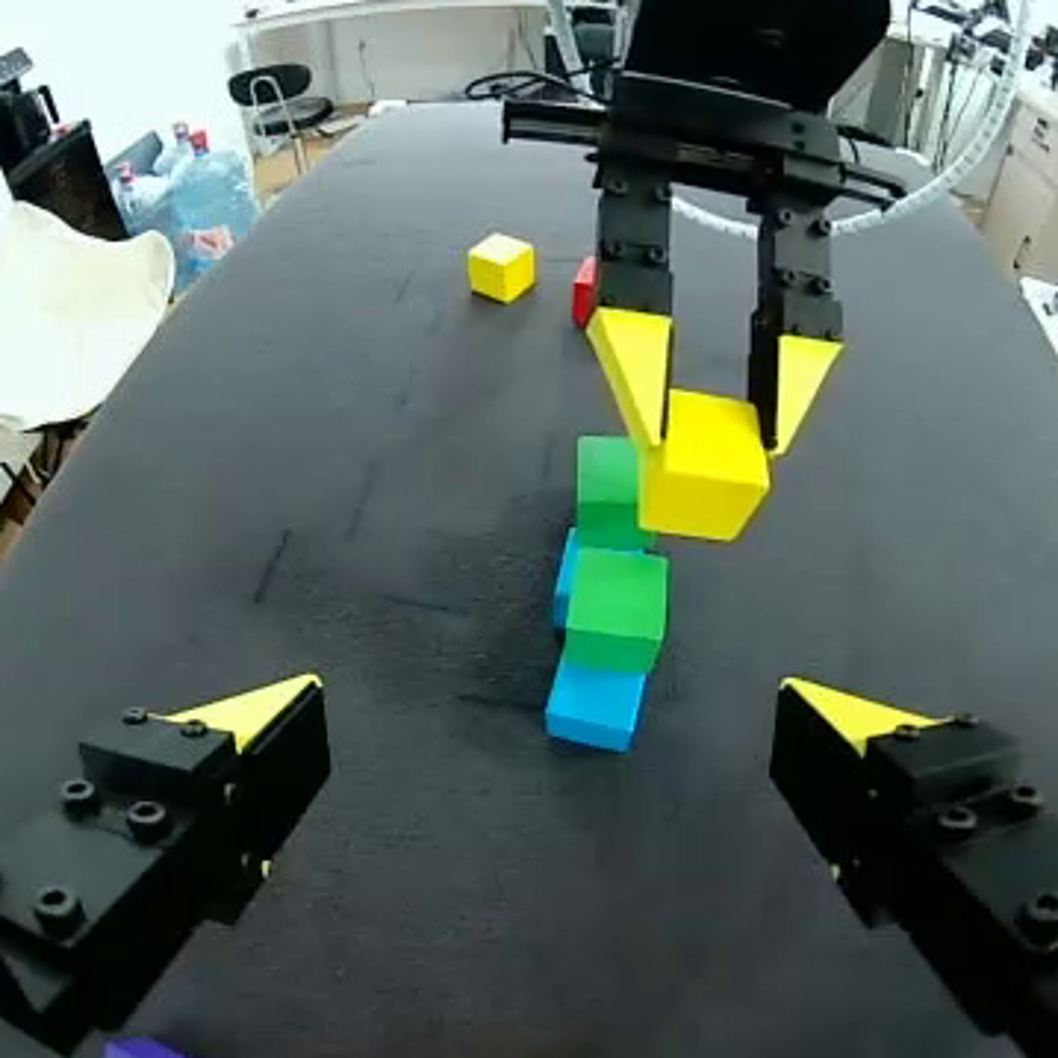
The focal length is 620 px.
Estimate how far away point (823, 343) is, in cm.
17.2
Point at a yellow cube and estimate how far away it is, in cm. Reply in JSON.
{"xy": [705, 475], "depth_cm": 16.4}
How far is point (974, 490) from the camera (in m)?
0.29
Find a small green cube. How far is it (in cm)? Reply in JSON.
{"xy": [620, 593], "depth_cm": 19.4}
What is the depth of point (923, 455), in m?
0.30
